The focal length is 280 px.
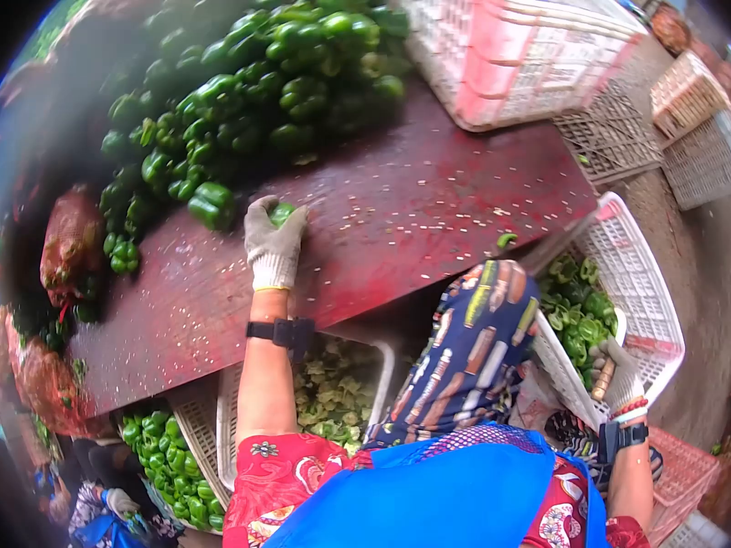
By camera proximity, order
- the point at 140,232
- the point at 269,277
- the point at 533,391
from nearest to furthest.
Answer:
the point at 269,277 → the point at 140,232 → the point at 533,391

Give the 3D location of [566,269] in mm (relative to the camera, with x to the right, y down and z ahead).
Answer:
(556, -20, 638)

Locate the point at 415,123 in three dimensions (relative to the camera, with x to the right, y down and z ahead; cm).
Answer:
(8.7, -27.7, 45.6)

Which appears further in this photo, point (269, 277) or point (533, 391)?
point (533, 391)

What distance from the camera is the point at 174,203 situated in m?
0.52

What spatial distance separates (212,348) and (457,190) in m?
0.52

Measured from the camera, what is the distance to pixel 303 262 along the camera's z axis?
0.46 metres

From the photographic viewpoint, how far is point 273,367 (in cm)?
33.1

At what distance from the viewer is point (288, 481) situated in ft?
0.62

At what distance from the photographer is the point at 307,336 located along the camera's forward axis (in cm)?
40.7

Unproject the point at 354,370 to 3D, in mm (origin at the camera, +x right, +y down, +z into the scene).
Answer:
(-30, 245, 687)

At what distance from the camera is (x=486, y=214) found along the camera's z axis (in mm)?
417

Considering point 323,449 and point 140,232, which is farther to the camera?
point 140,232

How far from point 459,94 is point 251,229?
0.39m

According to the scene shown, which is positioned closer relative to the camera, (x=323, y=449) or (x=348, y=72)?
(x=323, y=449)

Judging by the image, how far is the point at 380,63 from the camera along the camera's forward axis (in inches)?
15.70

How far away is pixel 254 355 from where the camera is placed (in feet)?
1.08

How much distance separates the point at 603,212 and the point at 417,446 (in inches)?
25.78

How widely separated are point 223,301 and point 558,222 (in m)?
0.61

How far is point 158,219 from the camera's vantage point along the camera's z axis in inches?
20.60

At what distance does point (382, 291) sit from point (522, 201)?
278mm

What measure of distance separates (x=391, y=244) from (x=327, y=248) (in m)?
0.10

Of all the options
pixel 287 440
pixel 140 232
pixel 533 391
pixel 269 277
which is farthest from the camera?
pixel 533 391
